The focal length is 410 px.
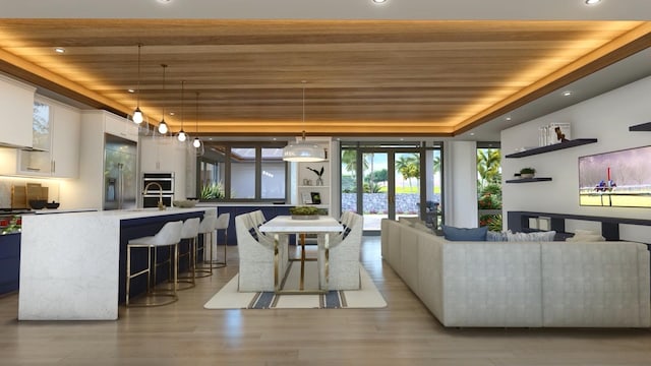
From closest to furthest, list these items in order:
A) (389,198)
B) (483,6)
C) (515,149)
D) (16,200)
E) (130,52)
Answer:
1. (483,6)
2. (130,52)
3. (16,200)
4. (515,149)
5. (389,198)

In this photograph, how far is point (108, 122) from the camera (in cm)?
611

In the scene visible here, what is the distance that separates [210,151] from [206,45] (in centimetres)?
540

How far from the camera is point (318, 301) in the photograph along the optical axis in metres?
3.86

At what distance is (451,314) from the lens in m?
2.96

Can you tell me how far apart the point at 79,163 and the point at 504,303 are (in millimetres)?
5801

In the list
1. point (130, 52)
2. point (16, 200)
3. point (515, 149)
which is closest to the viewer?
point (130, 52)

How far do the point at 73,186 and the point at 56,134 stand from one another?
33.3 inches

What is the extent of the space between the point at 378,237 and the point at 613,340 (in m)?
6.83

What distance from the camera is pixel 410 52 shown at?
419cm

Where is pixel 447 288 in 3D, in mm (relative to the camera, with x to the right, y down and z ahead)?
(883, 765, 2961)

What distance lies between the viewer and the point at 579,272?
9.55 feet

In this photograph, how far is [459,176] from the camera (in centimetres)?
988

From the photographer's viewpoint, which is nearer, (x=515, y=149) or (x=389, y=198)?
(x=515, y=149)

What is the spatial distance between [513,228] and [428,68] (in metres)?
3.72

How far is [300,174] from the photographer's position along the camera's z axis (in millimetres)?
8609

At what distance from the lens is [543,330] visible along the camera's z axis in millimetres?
3021

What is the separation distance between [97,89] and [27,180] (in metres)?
1.50

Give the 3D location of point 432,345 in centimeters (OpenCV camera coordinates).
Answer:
(72, 109, 273)

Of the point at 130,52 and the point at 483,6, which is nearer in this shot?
the point at 483,6

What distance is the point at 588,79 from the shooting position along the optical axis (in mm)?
4391

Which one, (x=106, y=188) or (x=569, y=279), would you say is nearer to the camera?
(x=569, y=279)

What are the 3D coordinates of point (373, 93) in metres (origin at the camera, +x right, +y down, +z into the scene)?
(0.69, -1.28, 5.81)
